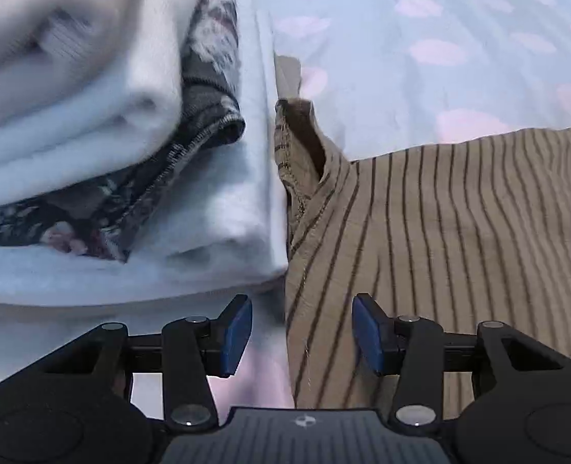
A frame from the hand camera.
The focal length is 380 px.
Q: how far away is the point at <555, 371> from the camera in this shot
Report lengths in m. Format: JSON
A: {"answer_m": 0.060}
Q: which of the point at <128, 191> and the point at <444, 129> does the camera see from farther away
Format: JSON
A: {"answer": "point at <444, 129>"}
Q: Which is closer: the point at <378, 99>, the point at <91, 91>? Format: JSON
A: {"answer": "point at <91, 91>"}
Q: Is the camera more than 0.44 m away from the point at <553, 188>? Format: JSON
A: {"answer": false}
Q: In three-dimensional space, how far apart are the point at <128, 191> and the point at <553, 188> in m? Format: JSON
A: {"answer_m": 0.250}
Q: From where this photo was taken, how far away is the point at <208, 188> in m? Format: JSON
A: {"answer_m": 0.115}
